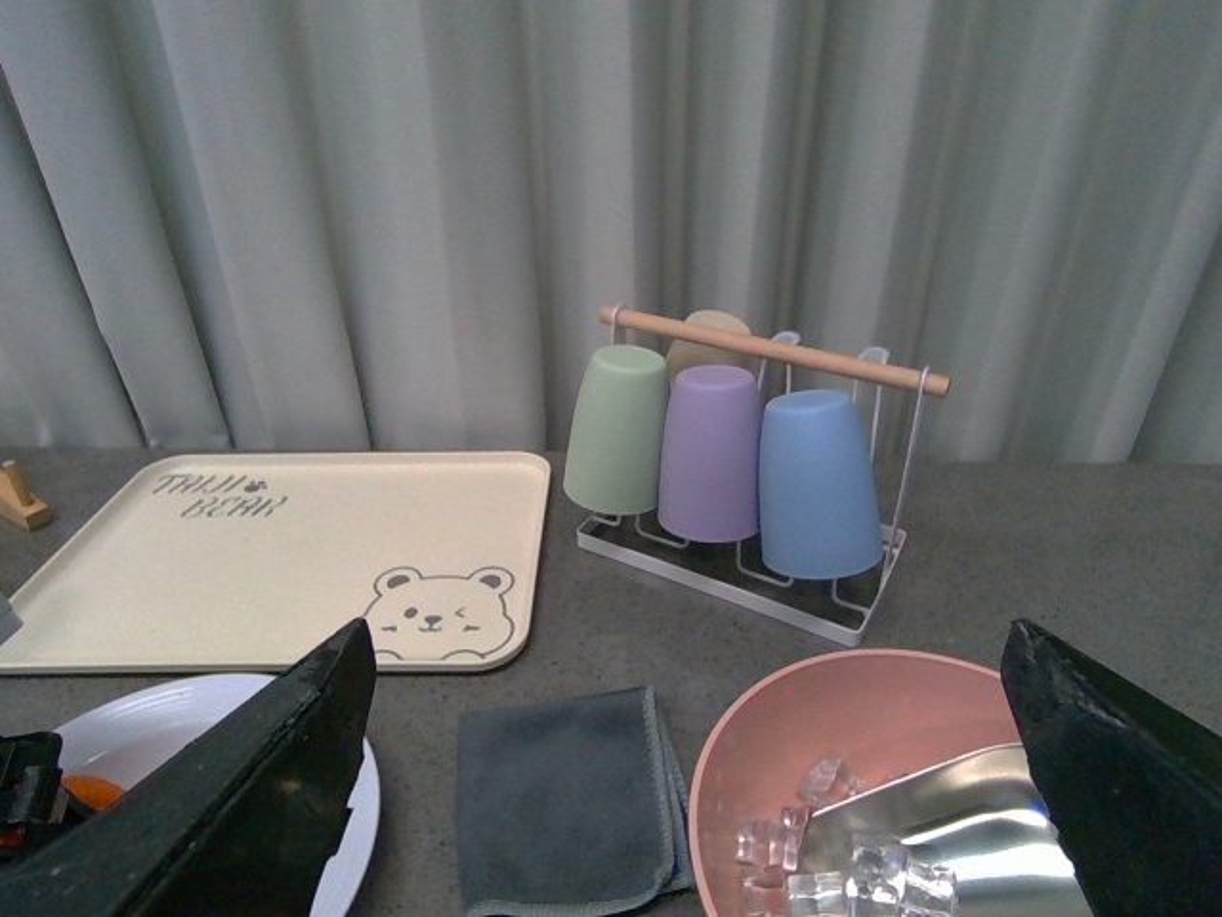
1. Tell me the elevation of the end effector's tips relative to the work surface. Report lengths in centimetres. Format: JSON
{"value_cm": 30.0}
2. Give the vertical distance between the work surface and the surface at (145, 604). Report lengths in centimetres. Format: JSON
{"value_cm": 0.0}
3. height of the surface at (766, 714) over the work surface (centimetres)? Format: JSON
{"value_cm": 8.4}
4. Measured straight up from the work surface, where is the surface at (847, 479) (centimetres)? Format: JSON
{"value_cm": 12.5}
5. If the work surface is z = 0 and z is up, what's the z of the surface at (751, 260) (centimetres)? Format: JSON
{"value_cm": 18.4}
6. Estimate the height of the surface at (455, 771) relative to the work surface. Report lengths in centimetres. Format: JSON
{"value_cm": 0.0}
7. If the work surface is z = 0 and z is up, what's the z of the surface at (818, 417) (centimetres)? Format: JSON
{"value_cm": 16.0}
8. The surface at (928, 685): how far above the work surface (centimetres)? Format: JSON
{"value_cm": 8.8}
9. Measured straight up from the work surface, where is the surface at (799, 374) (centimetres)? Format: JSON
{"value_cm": 15.4}
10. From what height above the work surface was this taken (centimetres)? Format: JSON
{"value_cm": 37.1}
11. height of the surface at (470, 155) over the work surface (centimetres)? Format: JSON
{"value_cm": 27.5}
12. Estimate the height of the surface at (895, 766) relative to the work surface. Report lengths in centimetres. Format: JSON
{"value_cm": 4.4}
